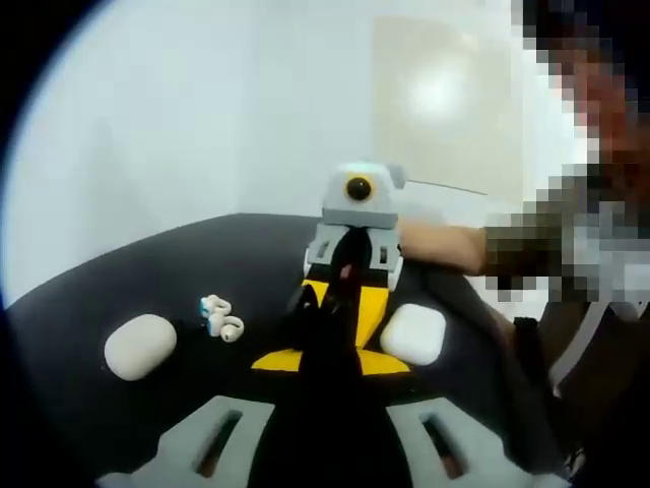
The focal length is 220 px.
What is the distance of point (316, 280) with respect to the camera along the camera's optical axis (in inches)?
6.45

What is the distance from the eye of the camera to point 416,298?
0.714 ft

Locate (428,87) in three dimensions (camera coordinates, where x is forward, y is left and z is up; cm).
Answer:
(51.8, -32.6, 54.8)

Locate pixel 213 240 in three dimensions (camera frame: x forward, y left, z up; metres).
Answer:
(0.398, 0.244, 0.020)

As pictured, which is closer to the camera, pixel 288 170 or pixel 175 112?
pixel 175 112

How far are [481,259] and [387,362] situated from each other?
0.908ft

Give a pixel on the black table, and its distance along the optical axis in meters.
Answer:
[152, 275], 0.222 meters

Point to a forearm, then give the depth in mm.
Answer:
(441, 244), 298 mm

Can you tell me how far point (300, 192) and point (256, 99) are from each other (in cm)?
41.5

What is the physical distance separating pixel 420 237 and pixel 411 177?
1.373 feet

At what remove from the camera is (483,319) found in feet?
0.549

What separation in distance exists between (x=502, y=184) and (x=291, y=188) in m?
0.775

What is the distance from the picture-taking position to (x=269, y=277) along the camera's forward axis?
25.1cm

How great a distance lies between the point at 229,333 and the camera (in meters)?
0.133

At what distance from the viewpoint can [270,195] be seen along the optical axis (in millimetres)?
743

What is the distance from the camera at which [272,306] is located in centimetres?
18.9

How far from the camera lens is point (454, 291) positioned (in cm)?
23.2

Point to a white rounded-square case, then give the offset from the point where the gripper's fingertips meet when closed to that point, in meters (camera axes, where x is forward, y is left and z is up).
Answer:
(413, 334), offset (0.007, -0.059, -0.007)

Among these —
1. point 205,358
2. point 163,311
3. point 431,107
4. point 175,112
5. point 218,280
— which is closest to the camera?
point 205,358

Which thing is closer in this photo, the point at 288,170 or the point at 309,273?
the point at 309,273

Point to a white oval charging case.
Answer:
(140, 346)
